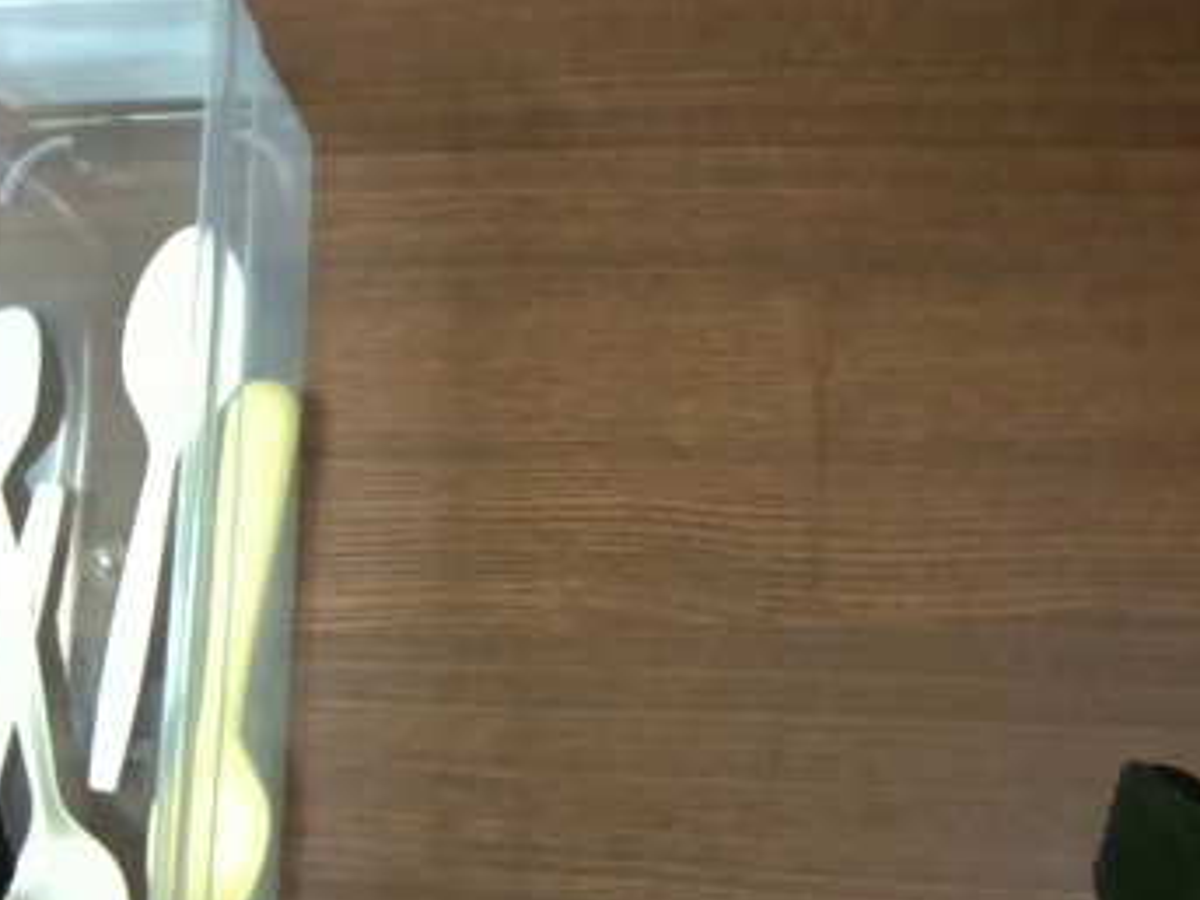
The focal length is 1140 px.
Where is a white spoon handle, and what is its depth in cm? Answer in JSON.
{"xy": [106, 768], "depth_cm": 33.3}
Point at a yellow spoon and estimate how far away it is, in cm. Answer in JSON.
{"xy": [229, 803], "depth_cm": 31.9}
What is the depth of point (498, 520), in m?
0.341
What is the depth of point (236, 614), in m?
0.324
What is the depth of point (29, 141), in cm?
37.9
